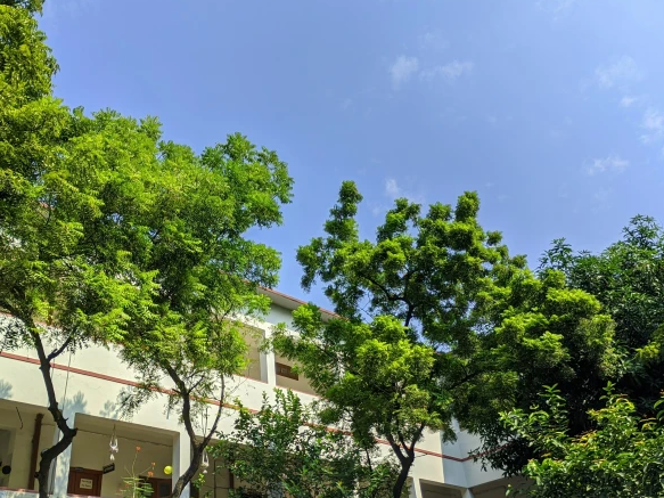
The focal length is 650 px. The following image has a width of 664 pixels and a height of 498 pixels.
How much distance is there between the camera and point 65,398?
10502mm

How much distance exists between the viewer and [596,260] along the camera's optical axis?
13.4 meters

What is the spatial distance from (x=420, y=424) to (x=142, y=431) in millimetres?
5062

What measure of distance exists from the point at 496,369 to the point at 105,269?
22.4 ft

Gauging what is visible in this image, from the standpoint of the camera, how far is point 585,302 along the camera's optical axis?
36.3 ft

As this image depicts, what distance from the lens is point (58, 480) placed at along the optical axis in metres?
9.71

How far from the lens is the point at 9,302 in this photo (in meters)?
7.95

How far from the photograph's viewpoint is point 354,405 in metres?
10.7

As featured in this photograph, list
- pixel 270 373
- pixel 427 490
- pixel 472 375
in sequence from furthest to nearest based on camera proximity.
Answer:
1. pixel 427 490
2. pixel 270 373
3. pixel 472 375

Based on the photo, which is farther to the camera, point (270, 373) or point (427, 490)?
point (427, 490)

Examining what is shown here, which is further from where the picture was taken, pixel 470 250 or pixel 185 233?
pixel 470 250

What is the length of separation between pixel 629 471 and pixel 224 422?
23.5ft

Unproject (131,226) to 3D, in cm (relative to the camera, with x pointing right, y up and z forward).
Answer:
(-282, 32, 904)

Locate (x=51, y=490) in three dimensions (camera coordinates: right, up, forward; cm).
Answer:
(-424, -365, 958)

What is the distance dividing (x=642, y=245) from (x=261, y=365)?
8.78 m

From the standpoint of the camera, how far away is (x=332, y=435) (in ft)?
38.2

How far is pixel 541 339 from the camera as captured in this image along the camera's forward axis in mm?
10794

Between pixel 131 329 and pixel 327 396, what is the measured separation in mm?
3791

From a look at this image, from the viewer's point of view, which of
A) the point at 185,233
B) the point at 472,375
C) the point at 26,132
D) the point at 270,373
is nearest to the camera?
the point at 26,132

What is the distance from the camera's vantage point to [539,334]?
1113 centimetres

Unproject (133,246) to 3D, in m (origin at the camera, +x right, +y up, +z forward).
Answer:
(-2.80, 0.03, 9.07)

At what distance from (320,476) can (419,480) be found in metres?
5.10
